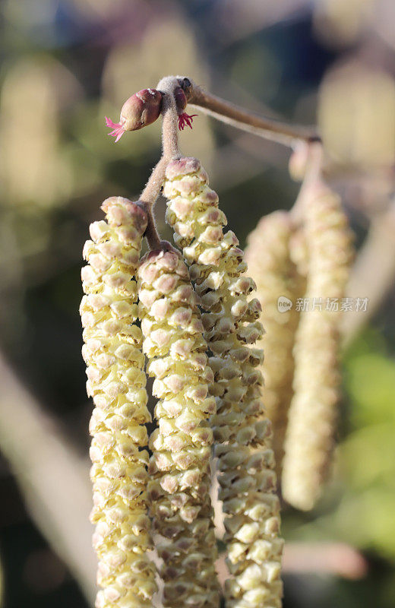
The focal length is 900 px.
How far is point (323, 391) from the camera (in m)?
0.137
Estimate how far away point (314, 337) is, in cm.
13.8
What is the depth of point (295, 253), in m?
0.146
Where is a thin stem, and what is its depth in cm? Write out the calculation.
Location: (165, 158)
Endpoints: (150, 248), (172, 76)
Span in the image = √((172 - 150)² + (248 - 76)²) = 173 px
True span ≈ 2.0 cm
Distance from the camera = focal length · true span / span in the image = 900 · 2.0 / 173 = 10.4 cm
